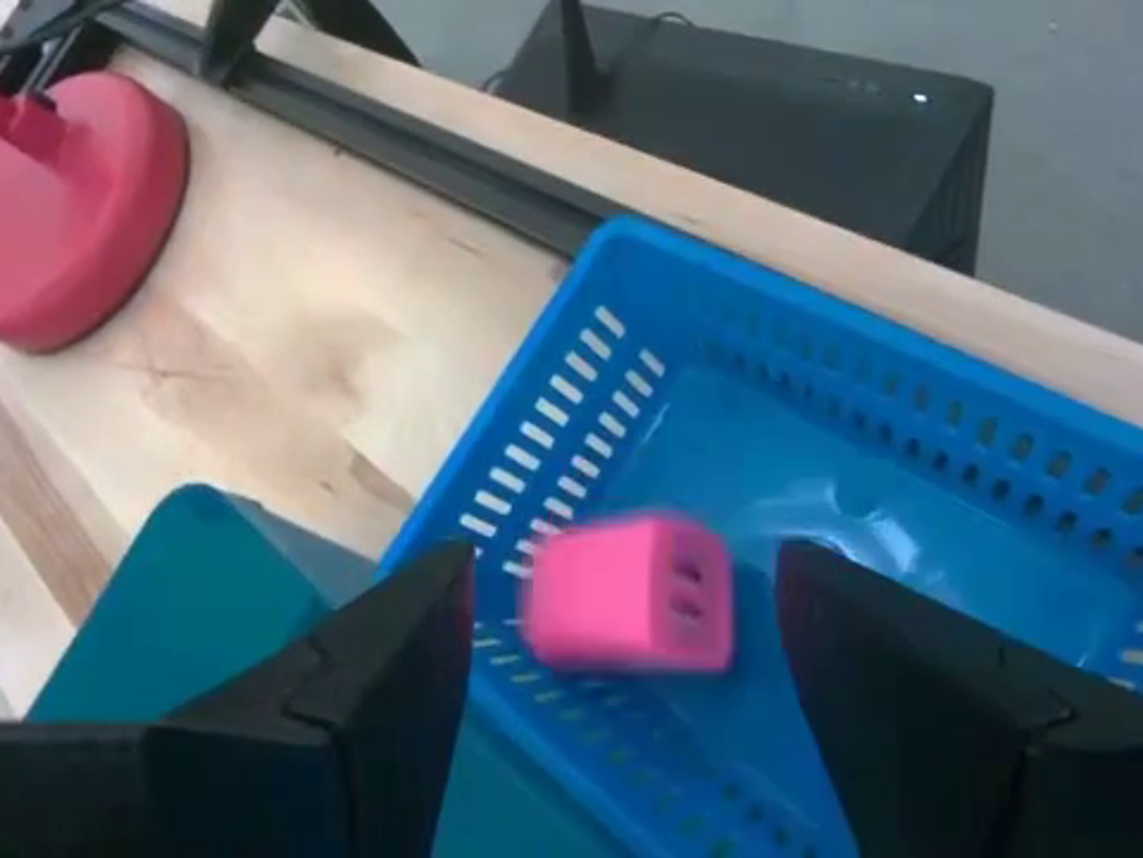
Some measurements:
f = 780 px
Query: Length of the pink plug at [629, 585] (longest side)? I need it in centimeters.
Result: about 5.0 cm
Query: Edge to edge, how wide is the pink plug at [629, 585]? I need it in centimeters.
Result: about 3.3 cm
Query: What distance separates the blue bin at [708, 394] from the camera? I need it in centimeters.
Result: about 23.0 cm
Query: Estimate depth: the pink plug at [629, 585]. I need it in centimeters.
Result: about 17.1 cm
